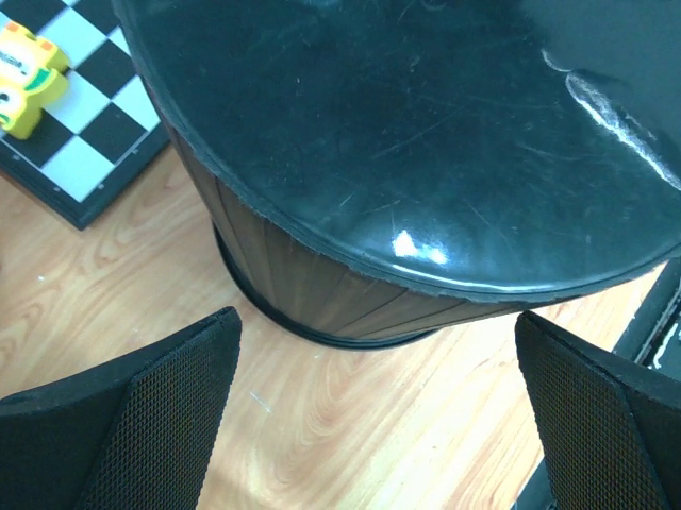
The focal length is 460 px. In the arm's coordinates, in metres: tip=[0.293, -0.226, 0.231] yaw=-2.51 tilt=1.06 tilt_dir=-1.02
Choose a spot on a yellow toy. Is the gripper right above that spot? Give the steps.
Yellow toy: pixel (11, 80)
Going straight down, the gripper lands at: (376, 316)
Offset right in the picture ≈ -0.234 m
Offset up in the picture ≈ 0.163 m
Picture right, in the arm's axes = (cos(yaw), sin(yaw)) = (cos(-2.51), sin(-2.51)) = (-0.807, -0.590)
Picture up, in the arm's axes = (-sin(yaw), cos(yaw)) = (0.590, -0.807)
Move = offset right × picture right + offset up × picture up = -0.234 × (-0.807, -0.590) + 0.163 × (0.590, -0.807) = (0.285, 0.007) m
New position = tip + move = (0.293, -0.226) + (0.285, 0.007) = (0.578, -0.219) m
Length of the move = √(0.285² + 0.007²) = 0.285 m
Lined up (within 0.02 m)? 0.285 ≥ 0.02, so no
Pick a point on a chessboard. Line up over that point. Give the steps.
Chessboard: pixel (99, 137)
Going straight down, the gripper lands at: (376, 316)
Offset right in the picture ≈ -0.183 m
Offset up in the picture ≈ 0.136 m
Picture right, in the arm's axes = (cos(yaw), sin(yaw)) = (cos(-2.51), sin(-2.51)) = (-0.807, -0.590)
Picture up, in the arm's axes = (-sin(yaw), cos(yaw)) = (0.590, -0.807)
Move = offset right × picture right + offset up × picture up = -0.183 × (-0.807, -0.590) + 0.136 × (0.590, -0.807) = (0.228, -0.002) m
New position = tip + move = (0.293, -0.226) + (0.228, -0.002) = (0.521, -0.228) m
Length of the move = √(0.228² + (-0.002)²) = 0.228 m
Lined up before moving (within 0.02 m)? 0.228 ≥ 0.02, so no
